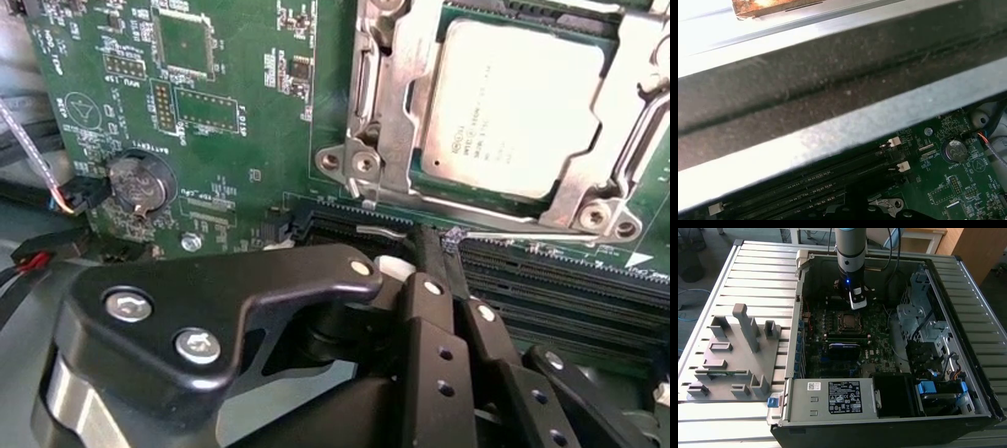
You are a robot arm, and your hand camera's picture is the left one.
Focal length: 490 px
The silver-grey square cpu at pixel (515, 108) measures 43 millimeters across.
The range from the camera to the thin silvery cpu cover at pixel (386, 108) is 132 millimeters.
